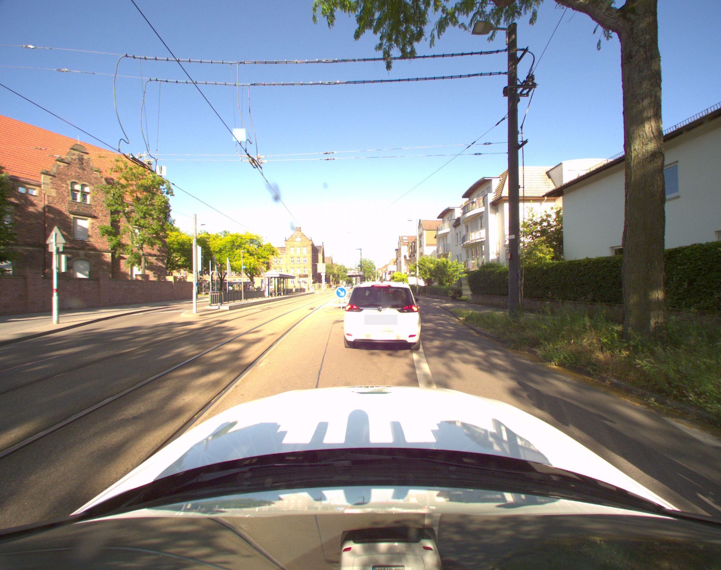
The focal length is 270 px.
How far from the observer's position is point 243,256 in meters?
52.3

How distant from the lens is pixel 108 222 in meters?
32.6

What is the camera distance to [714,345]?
11.6 feet

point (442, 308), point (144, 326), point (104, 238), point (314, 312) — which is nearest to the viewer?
point (144, 326)

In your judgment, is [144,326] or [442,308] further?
[442,308]

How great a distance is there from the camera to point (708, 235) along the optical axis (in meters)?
9.90

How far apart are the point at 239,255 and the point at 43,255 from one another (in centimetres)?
2551

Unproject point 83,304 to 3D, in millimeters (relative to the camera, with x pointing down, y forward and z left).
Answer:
(1407, 18668, 19533)

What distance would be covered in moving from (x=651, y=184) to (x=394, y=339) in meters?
5.13

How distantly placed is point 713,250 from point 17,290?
28183mm

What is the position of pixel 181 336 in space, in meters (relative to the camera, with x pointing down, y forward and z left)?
(1.69, 8.76, 5.97)

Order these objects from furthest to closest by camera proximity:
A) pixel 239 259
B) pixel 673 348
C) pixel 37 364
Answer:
pixel 239 259
pixel 37 364
pixel 673 348

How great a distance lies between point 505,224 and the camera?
23.4m

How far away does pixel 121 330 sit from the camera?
32.9 ft

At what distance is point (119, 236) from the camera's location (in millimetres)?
30418

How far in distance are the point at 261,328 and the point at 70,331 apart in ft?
23.9

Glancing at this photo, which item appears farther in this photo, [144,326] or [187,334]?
[144,326]

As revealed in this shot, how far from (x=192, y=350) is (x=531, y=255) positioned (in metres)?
18.9

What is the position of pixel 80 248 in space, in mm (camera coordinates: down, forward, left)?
(-3818, 30326, 32061)

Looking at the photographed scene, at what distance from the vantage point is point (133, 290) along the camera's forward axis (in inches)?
932

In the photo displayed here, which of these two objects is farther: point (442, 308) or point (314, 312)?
point (442, 308)

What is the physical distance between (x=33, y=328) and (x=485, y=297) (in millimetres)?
21452

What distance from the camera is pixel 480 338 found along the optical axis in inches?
307
